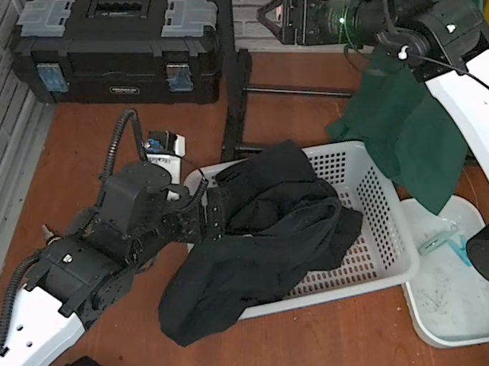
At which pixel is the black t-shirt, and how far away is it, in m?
(281, 223), 0.777 m
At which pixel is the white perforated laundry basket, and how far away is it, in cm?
(380, 251), 90.3 cm
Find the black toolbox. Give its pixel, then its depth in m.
(78, 45), 1.006 m
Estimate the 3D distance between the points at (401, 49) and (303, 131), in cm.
59.6
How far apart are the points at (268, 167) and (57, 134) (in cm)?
48.3
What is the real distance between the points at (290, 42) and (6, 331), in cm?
42.0
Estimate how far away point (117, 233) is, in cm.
55.1
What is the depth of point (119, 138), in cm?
55.4
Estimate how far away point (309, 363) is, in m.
0.813
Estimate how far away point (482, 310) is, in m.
0.862
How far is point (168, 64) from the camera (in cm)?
101.9
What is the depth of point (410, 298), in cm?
81.3
